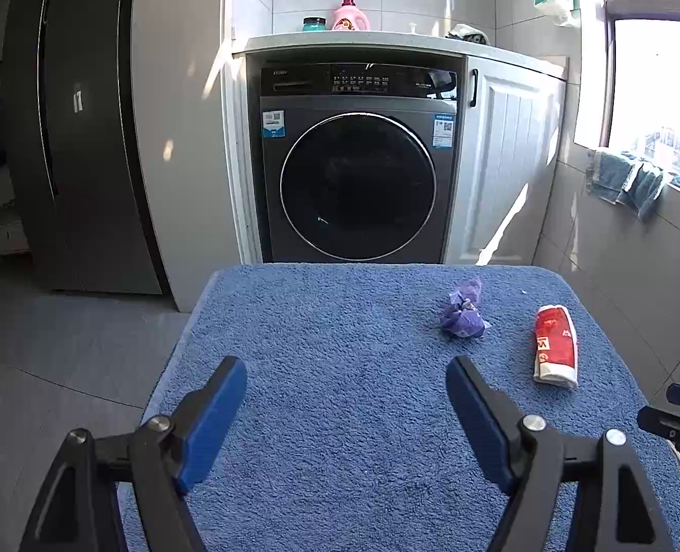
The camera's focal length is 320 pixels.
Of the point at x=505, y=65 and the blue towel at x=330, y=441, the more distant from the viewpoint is the point at x=505, y=65.
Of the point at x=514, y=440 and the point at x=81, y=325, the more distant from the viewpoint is the point at x=81, y=325.
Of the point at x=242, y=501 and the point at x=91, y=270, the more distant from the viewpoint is the point at x=91, y=270.
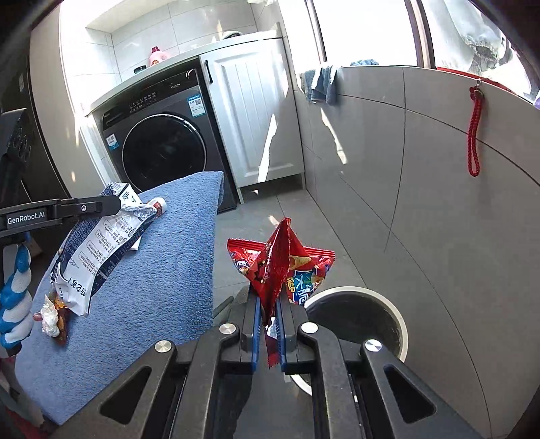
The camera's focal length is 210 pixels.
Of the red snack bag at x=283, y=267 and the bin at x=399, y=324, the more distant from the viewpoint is the bin.
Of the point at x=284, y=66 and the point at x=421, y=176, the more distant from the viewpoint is the point at x=284, y=66.
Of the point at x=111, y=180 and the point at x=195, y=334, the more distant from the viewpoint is the point at x=111, y=180.
